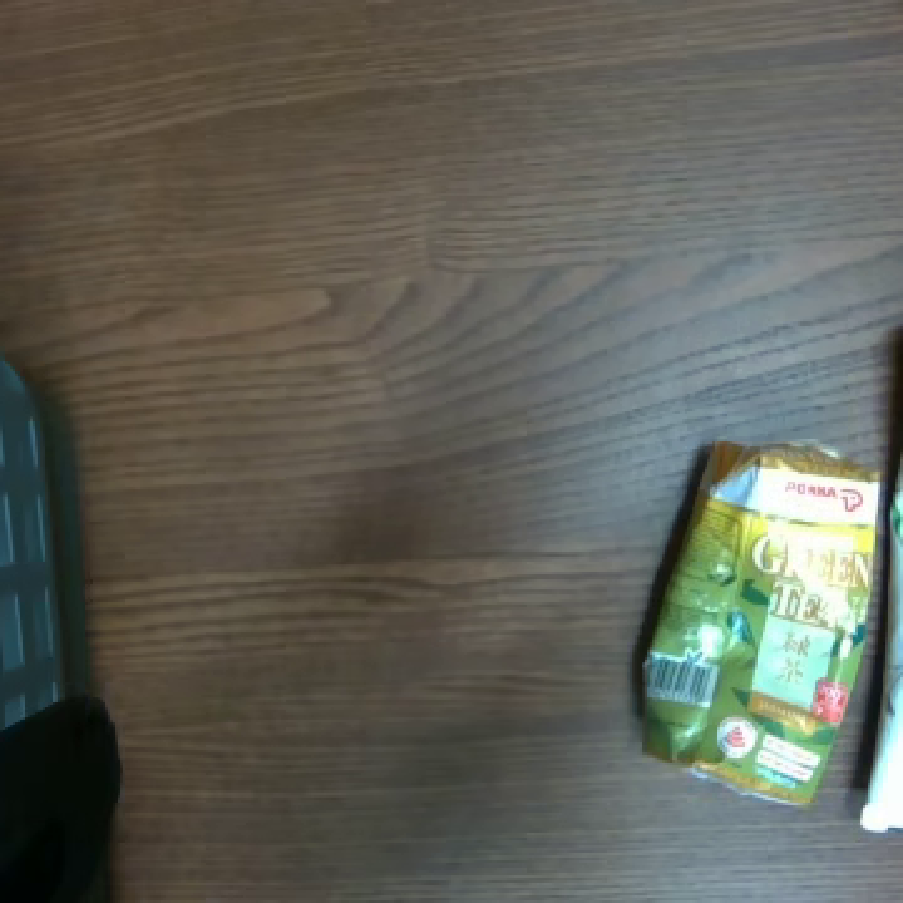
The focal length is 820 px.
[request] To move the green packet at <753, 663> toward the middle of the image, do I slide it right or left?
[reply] left
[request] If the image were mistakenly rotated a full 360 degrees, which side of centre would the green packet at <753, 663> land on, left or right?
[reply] right
